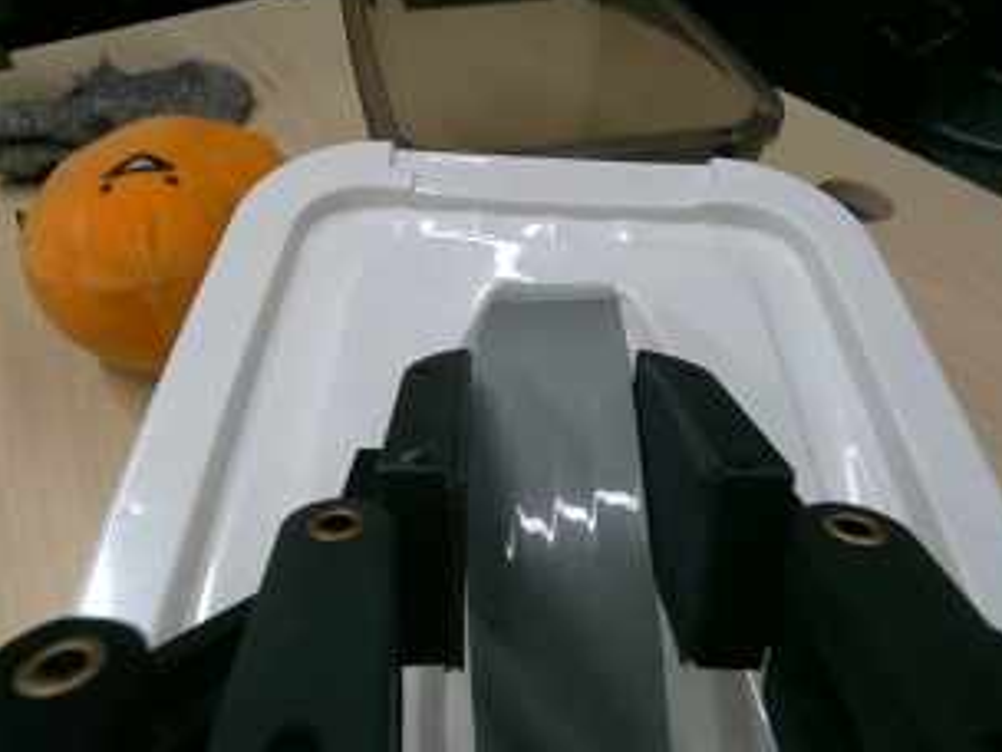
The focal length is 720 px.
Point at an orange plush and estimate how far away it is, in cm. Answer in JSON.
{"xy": [123, 225], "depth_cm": 28.5}
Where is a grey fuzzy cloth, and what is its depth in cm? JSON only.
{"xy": [37, 133], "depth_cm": 44.3}
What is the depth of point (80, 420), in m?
0.336
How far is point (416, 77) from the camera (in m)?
0.428
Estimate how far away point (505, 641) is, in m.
0.083
